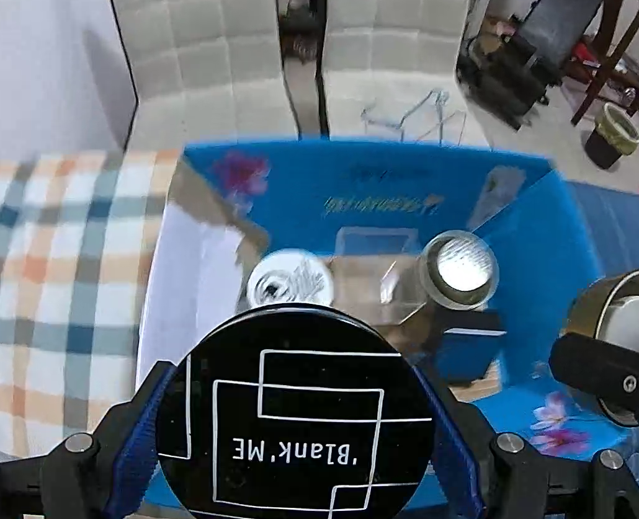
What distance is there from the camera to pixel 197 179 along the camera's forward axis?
25.5 centimetres

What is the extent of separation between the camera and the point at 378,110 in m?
0.84

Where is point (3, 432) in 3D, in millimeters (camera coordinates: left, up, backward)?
(280, -156, -226)

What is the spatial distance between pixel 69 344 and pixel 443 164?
13.31 inches

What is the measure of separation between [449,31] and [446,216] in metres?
0.79

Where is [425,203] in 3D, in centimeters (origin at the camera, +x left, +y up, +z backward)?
(-8.5, 4.5, -29.4)

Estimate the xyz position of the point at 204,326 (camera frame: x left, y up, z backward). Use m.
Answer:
(0.081, -0.047, -0.257)

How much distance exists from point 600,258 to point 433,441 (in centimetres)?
47.0

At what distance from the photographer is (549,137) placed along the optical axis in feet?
4.63

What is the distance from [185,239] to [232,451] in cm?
18.3

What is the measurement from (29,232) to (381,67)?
0.88m

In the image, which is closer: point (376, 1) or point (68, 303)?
point (68, 303)

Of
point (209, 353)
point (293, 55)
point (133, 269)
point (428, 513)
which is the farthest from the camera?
point (293, 55)

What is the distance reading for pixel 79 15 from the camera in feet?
2.11

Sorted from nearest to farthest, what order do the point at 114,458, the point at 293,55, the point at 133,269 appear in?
1. the point at 114,458
2. the point at 133,269
3. the point at 293,55

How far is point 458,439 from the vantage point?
0.08 metres

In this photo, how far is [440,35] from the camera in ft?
2.71

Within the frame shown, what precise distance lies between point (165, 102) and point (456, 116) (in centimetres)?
71.4

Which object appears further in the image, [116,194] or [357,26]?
[357,26]

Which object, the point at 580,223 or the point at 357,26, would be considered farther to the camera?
the point at 357,26

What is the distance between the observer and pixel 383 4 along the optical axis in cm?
74.6

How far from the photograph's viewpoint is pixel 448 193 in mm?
288

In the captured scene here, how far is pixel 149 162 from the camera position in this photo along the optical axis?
0.36 meters
